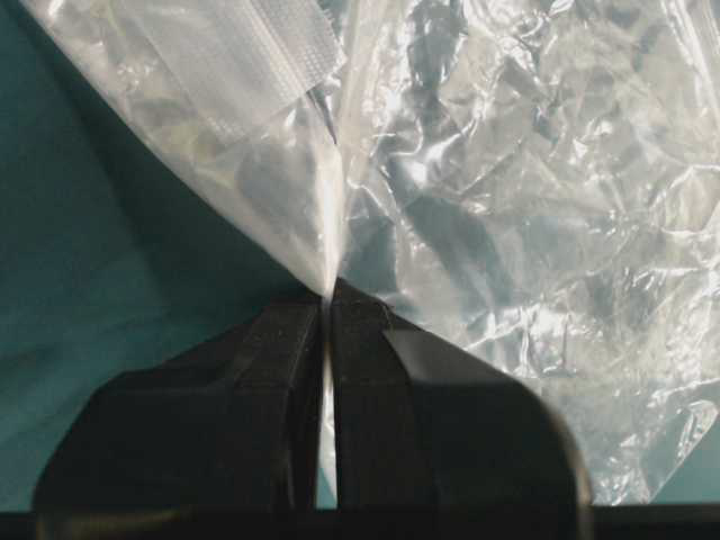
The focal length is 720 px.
Find the distance between the bag at (495, 191) and the spot at (200, 63). Tell me briefly. approx 8.1 cm
Say which is nearer to the lens: the bag at (495, 191) or the spot at (55, 252). Tell me briefly. The spot at (55, 252) is closer.
does the spot at (568, 317) sit closer to the lens than the spot at (61, 225) does nope
How far do you reckon the spot at (55, 252) is from the spot at (568, 317)? Tell me briefly. Estimated: 13.4 cm.
The spot at (311, 248) is how far from the spot at (29, 255)? Tell me briefly. They're about 5.9 cm apart.
Compare the depth of the spot at (200, 63) and the spot at (623, 464). Which is farther? Tell me briefly. I think the spot at (623, 464).
